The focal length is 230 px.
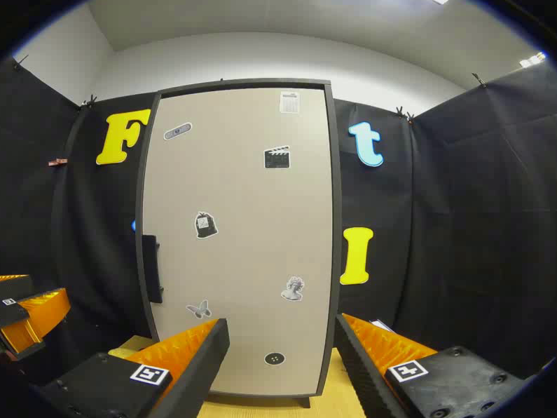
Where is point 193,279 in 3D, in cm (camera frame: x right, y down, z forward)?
(-15.6, 14.4, 37.0)

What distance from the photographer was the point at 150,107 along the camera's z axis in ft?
2.686

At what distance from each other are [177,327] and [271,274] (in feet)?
0.776

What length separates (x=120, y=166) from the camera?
2.541ft

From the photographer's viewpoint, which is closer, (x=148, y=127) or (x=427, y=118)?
(x=148, y=127)

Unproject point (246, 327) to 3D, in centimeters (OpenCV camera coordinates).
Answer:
(-6.0, 25.0, 36.4)

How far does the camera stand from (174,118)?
0.395m

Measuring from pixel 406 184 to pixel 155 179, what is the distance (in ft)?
3.402

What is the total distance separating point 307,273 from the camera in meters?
0.377

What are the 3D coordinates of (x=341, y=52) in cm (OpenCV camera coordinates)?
(39.3, -111.2, 104.4)

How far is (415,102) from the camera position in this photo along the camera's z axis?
108.2 cm

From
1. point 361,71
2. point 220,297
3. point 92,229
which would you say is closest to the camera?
point 220,297

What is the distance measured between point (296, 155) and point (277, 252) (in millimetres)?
196

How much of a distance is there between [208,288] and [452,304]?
100.7 centimetres

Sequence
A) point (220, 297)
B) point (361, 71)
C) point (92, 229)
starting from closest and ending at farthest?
1. point (220, 297)
2. point (92, 229)
3. point (361, 71)

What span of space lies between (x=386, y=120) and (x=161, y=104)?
1037mm

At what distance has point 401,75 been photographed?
3.503ft

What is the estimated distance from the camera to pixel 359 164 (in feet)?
3.072

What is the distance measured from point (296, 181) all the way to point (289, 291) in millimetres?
220

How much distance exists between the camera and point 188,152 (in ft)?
1.270

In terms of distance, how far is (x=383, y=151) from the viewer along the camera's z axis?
95.5cm

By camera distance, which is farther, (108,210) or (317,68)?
(317,68)

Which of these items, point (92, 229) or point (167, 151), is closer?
point (167, 151)
